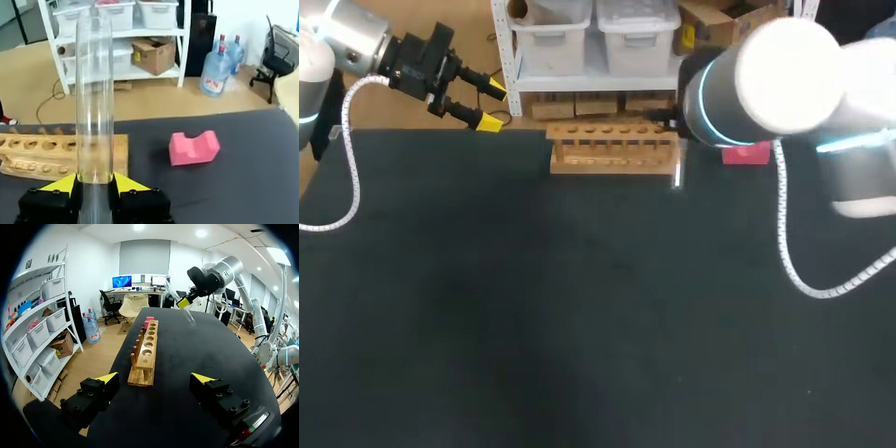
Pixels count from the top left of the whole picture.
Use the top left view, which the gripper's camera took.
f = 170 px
Determine the distance from the pink block @ 194,147 to the rack @ 54,152.
A. 22.4 centimetres
B. 31.4 centimetres
A. 22.4 centimetres
Work out how far point 195,109 is from point 106,99.
A. 47.0 centimetres
B. 83.7 centimetres
C. 148.9 centimetres
C. 148.9 centimetres
I need the depth offset of point 174,129 relative to the pink block @ 194,147, please.
A. 5.7 centimetres
B. 2.6 centimetres
A. 5.7 centimetres
Tell me the distance from the viewpoint to point 181,29.
A. 68.2 centimetres
B. 266.8 centimetres
C. 34.5 centimetres
D. 134.9 centimetres
D. 134.9 centimetres
Hey, which is nearer the camera, the rack @ 54,152 or point 28,44?
A. the rack @ 54,152
B. point 28,44
A. the rack @ 54,152
At what distance from the camera does point 26,101 appear?
A. 50.2 centimetres
B. 148.2 centimetres
C. 29.2 centimetres
D. 86.3 centimetres
B. 148.2 centimetres
Compute the depth of point 195,109 in camera coordinates.
A. 300.3 centimetres
B. 76.7 centimetres
C. 151.8 centimetres
D. 594.0 centimetres
C. 151.8 centimetres
Work out how far point 106,99 is from the camera's viewpoint.
A. 6.0 centimetres
B. 15.6 centimetres
C. 9.7 centimetres
D. 25.1 centimetres
C. 9.7 centimetres
